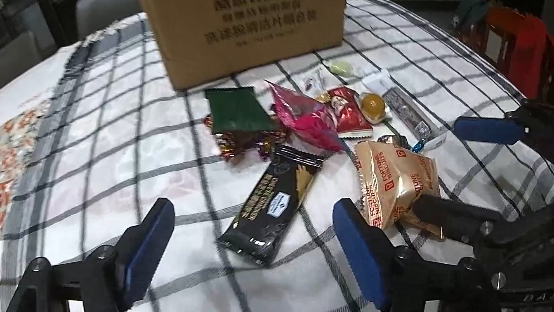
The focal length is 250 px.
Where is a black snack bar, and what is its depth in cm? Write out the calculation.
Position in the image: (276, 205)
Endpoints: (251, 191), (294, 213)
Apparent size = sqrt((294 - 251)^2 + (213 - 191)^2) = 48 px
Real size ≈ 3.4 cm
Depth = focal length * real size / apparent size = 250 * 3.4 / 48 = 17.7 cm
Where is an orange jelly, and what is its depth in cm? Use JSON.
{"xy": [373, 104], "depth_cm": 21.9}
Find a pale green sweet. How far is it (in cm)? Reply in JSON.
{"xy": [340, 68], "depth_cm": 26.9}
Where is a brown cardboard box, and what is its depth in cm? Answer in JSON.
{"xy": [243, 7], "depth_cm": 23.9}
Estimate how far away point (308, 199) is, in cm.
17.7
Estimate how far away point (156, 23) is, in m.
0.22
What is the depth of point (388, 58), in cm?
29.2
